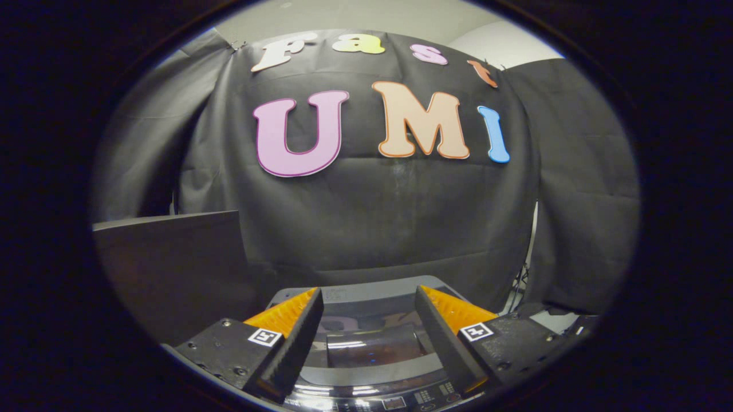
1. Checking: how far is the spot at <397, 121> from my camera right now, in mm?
458 millimetres
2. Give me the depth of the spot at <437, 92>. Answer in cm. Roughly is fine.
47 centimetres
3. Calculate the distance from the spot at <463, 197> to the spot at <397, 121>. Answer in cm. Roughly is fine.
32 centimetres
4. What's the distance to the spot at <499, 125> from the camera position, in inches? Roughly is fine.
21 inches
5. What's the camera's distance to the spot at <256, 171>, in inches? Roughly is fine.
17 inches
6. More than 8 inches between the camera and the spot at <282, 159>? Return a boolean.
true
